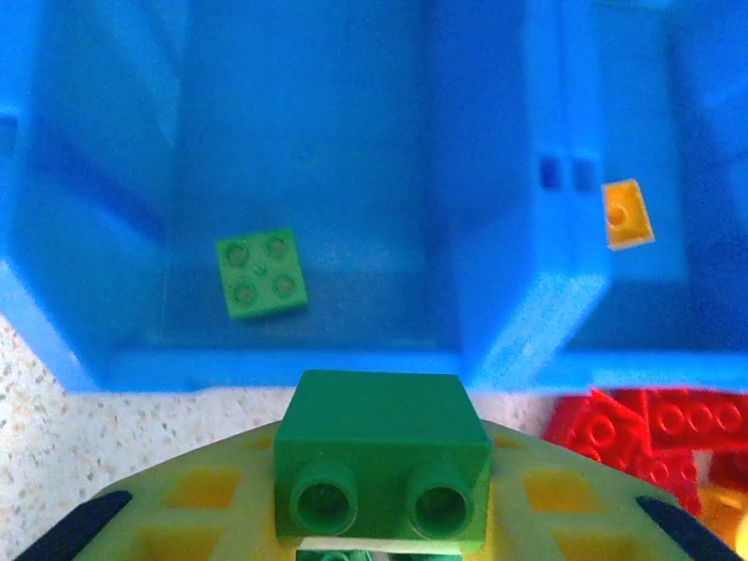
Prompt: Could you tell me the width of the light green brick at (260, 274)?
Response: It's about 1.3 inches across.

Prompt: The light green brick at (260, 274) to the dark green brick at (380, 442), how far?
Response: About 5.6 inches.

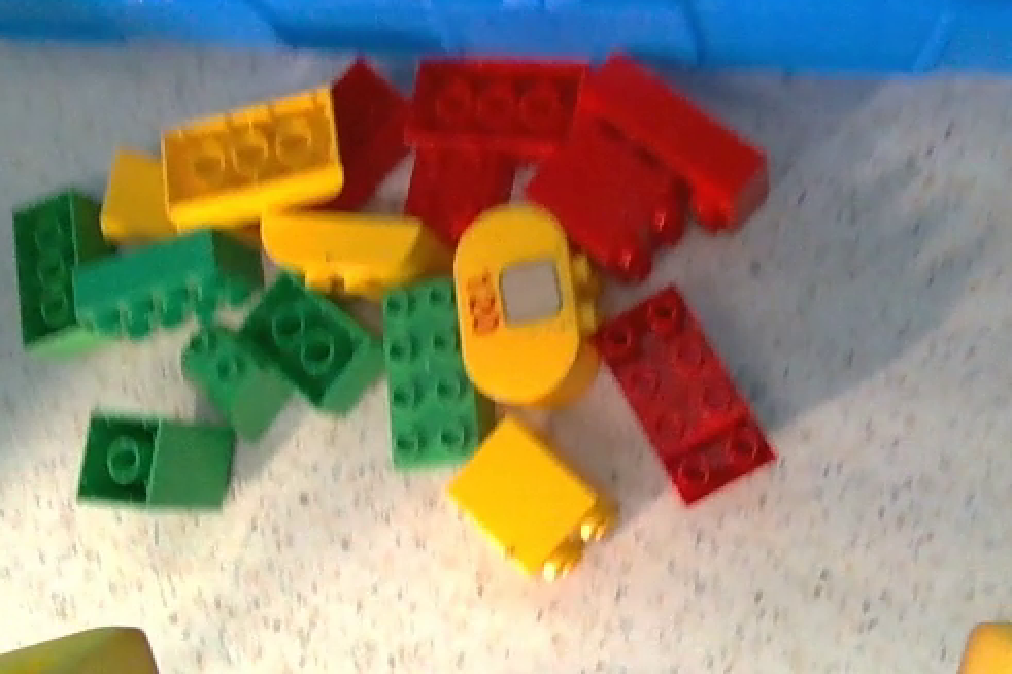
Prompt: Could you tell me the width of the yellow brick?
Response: It's about 1.7 inches across.

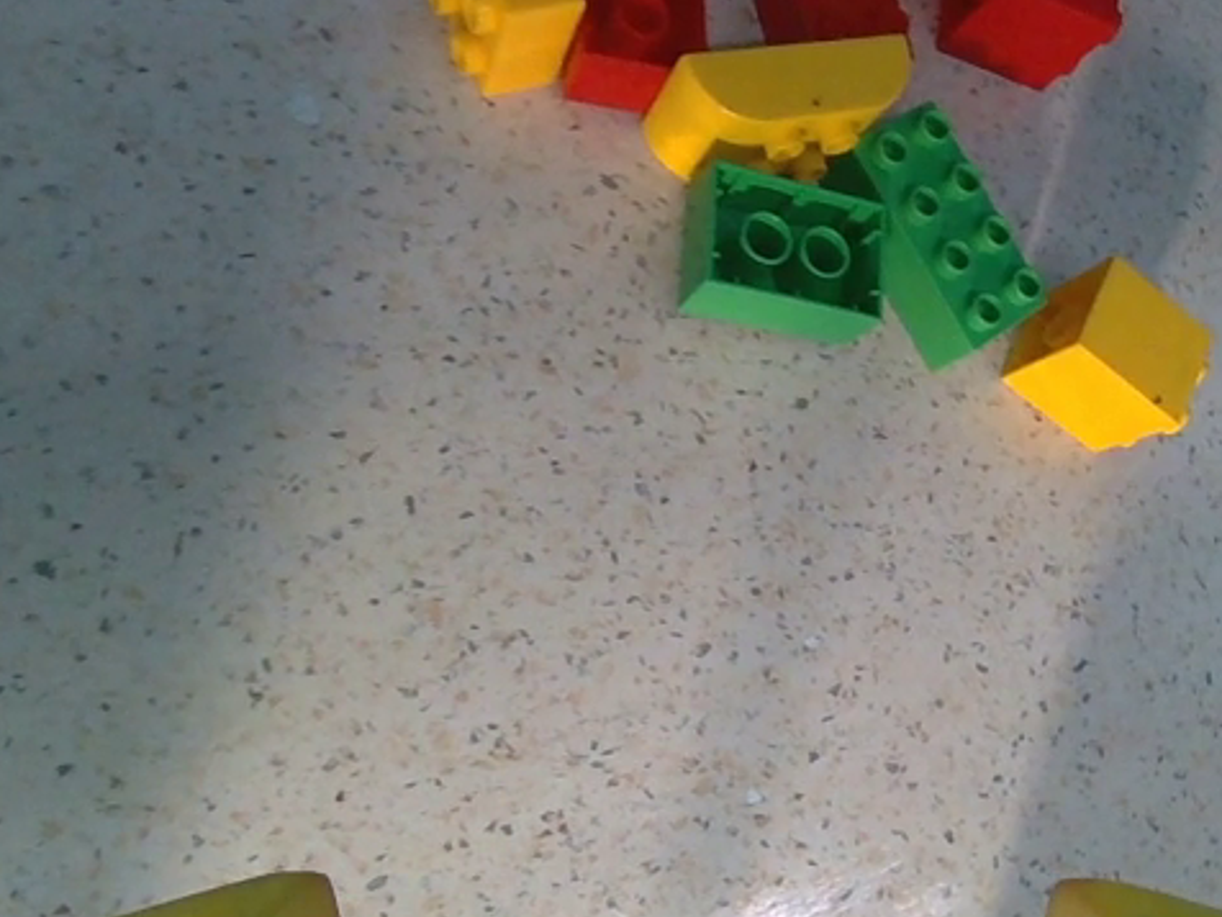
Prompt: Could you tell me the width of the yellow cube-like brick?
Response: It's about 1.9 inches across.

